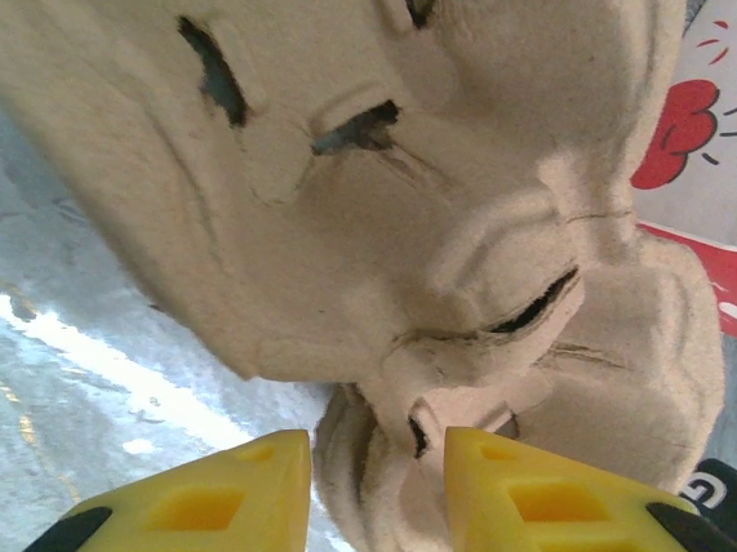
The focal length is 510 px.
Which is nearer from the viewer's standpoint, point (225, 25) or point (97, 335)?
point (225, 25)

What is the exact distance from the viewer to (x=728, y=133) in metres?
0.152

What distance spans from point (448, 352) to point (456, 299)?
0.012 meters

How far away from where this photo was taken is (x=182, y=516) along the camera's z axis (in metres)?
0.071

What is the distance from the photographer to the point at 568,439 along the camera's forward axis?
0.162m

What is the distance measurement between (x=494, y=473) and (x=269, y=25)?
0.090 m

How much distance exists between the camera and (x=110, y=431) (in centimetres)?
13.2

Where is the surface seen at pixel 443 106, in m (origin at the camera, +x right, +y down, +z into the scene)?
(0.017, -0.039, 0.116)

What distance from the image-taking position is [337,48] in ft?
0.344

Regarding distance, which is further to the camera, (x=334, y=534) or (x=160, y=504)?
(x=334, y=534)

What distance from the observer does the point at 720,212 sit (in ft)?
0.475

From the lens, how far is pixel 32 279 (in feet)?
0.366

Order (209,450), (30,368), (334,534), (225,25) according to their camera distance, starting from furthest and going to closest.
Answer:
(334,534), (209,450), (30,368), (225,25)

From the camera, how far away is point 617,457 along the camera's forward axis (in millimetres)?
155

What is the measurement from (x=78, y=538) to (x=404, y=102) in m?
0.099

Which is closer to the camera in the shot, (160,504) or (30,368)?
(160,504)

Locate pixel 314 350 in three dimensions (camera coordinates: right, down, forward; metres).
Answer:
(-0.009, 0.012, 0.082)

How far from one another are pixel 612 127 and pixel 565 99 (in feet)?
0.034

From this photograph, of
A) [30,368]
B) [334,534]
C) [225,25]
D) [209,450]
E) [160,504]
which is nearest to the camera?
[160,504]

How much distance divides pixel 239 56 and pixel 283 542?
0.084 meters

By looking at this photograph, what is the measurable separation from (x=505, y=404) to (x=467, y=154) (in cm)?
9.7

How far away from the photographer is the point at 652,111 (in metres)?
0.096

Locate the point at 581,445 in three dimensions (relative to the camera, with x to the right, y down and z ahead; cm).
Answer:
(6.7, 5.3, 16.0)
